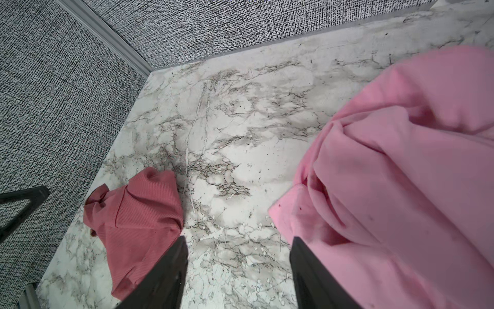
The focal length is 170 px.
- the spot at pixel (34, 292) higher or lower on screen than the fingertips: lower
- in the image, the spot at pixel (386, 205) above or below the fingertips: above
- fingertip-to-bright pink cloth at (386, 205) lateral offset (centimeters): right 11
